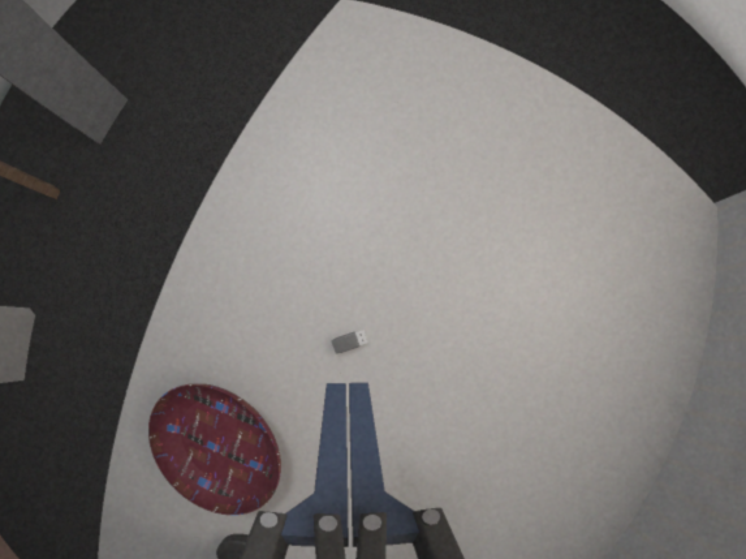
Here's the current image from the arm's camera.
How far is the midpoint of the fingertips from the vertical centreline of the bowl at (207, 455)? 20.8 cm.
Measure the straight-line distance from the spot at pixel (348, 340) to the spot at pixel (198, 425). 21.1 cm.
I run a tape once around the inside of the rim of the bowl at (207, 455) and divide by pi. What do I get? 16.2 cm.
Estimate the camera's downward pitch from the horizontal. 85 degrees.
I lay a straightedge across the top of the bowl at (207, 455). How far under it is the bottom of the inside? 3.6 cm.
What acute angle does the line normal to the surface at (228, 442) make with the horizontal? 90 degrees.
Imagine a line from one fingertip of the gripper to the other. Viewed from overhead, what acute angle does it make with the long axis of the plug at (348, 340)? 18 degrees.
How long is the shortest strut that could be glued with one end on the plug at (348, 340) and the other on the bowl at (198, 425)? 10.2 cm.
